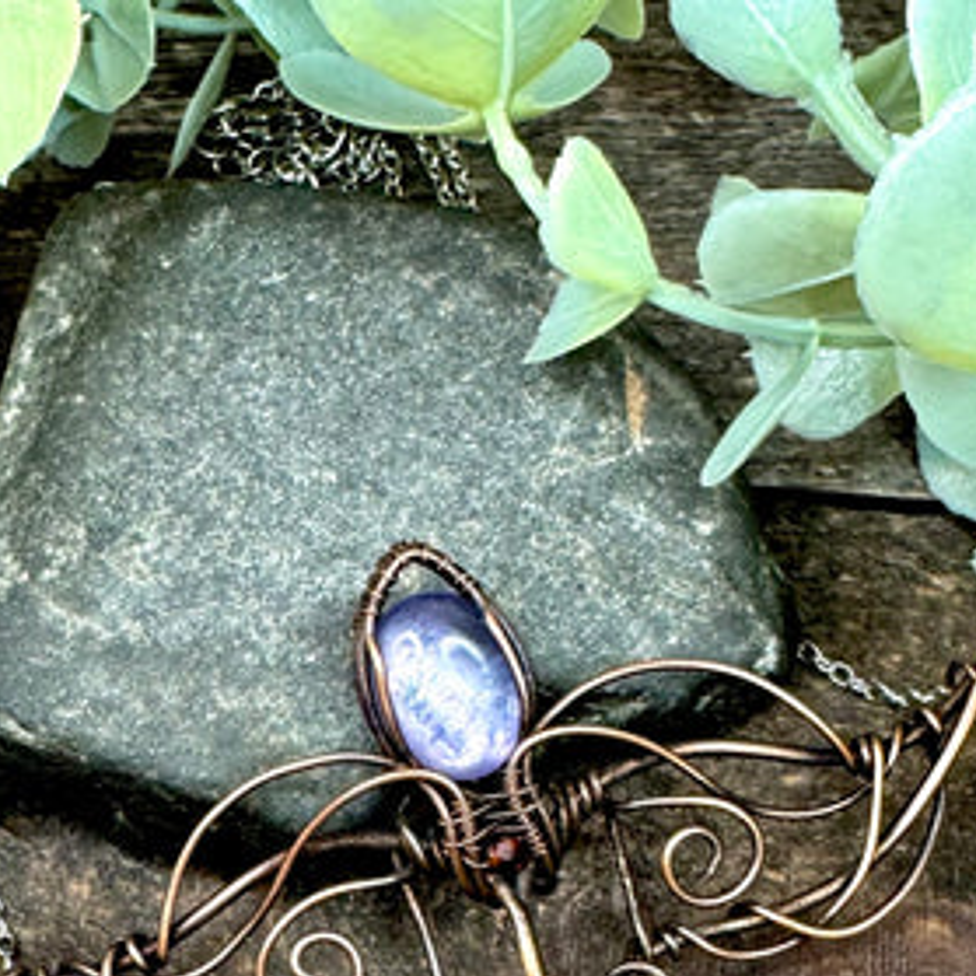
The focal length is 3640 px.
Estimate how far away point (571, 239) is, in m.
0.255
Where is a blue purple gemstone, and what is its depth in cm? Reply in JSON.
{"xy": [449, 687], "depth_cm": 28.4}
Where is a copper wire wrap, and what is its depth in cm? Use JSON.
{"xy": [494, 862], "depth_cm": 28.5}
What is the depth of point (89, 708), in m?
0.288
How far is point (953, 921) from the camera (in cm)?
29.5
